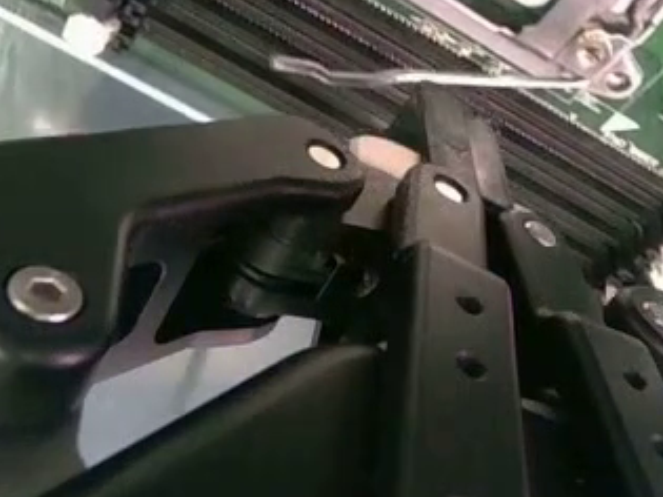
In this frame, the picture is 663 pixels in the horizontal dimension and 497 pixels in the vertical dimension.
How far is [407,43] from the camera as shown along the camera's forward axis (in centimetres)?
18.7

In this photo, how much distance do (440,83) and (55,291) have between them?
0.134 meters

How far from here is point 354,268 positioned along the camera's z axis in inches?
4.57

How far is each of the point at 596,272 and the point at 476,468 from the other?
6.29 inches

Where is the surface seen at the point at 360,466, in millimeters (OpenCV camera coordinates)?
(3, 20, 77)

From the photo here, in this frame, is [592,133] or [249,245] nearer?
[249,245]

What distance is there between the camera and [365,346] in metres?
0.093

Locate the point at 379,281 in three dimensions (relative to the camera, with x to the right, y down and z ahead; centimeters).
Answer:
(0.6, 0.4, 10.7)

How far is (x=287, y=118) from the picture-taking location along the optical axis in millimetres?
116

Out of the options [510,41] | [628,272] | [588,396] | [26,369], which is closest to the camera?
[26,369]

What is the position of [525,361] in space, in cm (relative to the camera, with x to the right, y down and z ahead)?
(2.5, 1.4, 10.7)

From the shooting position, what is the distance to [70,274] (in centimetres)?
7.6

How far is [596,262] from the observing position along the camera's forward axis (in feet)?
0.730

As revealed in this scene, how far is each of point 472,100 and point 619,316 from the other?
89 millimetres

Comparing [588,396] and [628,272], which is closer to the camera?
[588,396]

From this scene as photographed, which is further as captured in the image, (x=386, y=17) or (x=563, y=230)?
(x=563, y=230)

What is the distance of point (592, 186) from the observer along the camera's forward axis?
206mm

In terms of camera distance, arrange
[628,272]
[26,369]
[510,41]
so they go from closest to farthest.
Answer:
[26,369] < [510,41] < [628,272]

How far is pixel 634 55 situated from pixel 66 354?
151 millimetres

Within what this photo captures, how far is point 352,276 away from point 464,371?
1.41 inches

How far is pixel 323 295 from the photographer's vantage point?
11.6 cm

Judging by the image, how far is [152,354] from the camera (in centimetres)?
10.4

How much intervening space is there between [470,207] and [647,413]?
0.133 feet
